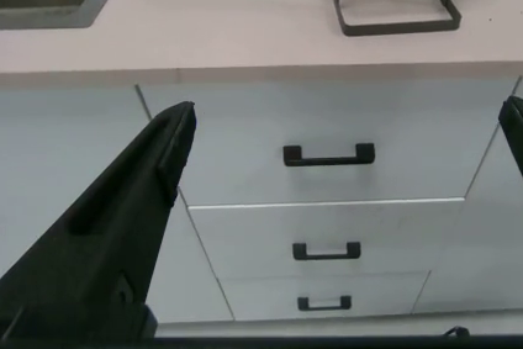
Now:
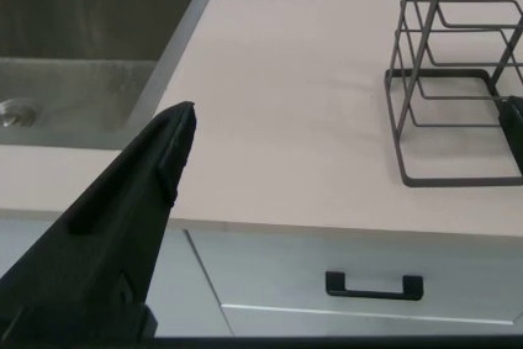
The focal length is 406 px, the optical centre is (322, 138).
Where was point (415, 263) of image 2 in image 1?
[364, 127]
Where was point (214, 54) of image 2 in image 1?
out of view
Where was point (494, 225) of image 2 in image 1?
[425, 55]
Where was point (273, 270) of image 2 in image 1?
[232, 147]
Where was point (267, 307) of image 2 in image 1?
[232, 203]
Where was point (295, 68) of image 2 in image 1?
out of view
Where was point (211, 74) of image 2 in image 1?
out of view
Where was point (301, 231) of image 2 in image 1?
[250, 72]
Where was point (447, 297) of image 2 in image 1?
[400, 169]
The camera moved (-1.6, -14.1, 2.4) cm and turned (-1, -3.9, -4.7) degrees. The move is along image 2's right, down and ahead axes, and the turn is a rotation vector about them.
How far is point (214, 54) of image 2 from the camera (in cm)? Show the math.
Match in image 1: out of view, so can't triangulate
Depth ≈ 47.4 cm
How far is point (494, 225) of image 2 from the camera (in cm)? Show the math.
Match in image 1: (425, 55)
Lens distortion: small
With the camera's turn undone = (425, 55) rotated by (1, 3.9, 4.7) degrees = (462, 56)
Parallax in y = 56 - 225 = -169 px
Pixels from centre = 56 - 138 = -82 px
Depth = (focal length × move down - pixels from centre × move ahead) / parallax = (406 × (-14.1) - (-82) × 2.4) / (-169) = (-5724.6 - (-196.8)) / (-169) = -5527.8 / (-169) = 32.7 cm
